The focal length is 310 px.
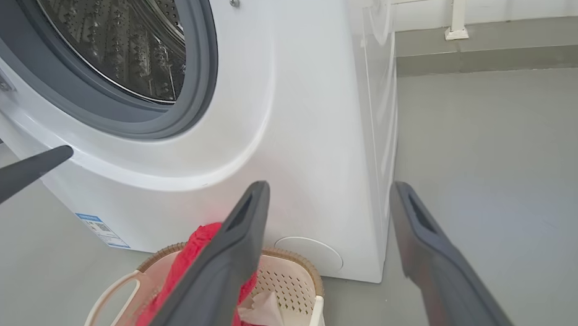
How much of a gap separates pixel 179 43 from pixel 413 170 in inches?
21.88

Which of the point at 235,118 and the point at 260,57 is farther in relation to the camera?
the point at 235,118

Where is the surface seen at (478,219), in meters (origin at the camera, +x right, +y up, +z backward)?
(0.319, -0.096, -0.488)

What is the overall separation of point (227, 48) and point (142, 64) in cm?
38.2

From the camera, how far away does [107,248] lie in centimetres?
67.8

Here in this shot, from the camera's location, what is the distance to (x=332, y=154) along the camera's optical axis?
287mm

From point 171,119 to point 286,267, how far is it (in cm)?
22.4

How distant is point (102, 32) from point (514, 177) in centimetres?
78.9

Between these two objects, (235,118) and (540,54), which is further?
(540,54)

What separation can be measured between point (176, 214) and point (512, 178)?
58.4cm

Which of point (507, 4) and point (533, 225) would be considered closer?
point (533, 225)

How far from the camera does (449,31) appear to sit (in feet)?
2.651

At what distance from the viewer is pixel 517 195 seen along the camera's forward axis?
50.1 centimetres

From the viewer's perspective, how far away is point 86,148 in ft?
1.461

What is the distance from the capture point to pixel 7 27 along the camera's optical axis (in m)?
0.359

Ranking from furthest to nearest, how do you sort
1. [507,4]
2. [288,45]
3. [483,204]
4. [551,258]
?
1. [507,4]
2. [483,204]
3. [551,258]
4. [288,45]

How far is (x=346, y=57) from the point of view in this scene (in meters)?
0.219

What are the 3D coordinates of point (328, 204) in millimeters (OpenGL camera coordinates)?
(45, -45, -338)

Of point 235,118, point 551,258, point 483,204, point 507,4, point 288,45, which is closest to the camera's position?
point 288,45

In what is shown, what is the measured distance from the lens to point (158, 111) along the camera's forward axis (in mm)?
428

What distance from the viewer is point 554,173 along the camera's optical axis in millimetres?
511

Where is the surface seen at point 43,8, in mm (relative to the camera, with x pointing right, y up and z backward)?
(-317, 199, -396)

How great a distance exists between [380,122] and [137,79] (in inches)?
17.15
